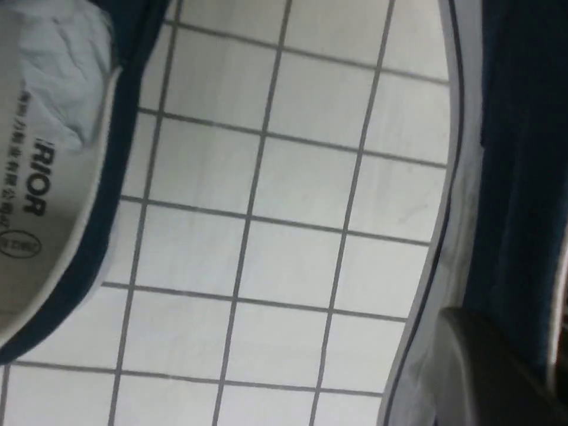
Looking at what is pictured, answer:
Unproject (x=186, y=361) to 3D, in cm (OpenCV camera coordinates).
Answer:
(-4.7, 7.2, 25.6)

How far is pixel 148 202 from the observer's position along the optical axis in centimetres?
24.2

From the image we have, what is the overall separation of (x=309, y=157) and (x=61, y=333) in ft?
0.465

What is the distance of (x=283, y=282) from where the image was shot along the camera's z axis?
0.854ft

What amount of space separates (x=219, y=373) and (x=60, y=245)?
0.097 metres

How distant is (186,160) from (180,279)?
0.184 ft

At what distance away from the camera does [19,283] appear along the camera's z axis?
229mm

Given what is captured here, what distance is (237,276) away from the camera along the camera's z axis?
25.5 centimetres

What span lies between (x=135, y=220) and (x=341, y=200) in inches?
3.84

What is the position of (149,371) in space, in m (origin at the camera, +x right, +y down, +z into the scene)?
(-0.064, 0.076, 0.253)

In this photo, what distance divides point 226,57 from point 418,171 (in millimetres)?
108

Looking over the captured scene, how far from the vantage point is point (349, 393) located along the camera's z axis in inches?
10.82

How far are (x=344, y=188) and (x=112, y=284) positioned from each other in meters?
0.119

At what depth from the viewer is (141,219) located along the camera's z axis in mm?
243

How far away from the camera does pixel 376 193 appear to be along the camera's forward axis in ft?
0.866

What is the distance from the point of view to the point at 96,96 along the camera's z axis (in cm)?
22.0

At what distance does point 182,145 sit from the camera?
0.242 m

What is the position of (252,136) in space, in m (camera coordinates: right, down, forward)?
(-0.014, -0.036, 0.248)
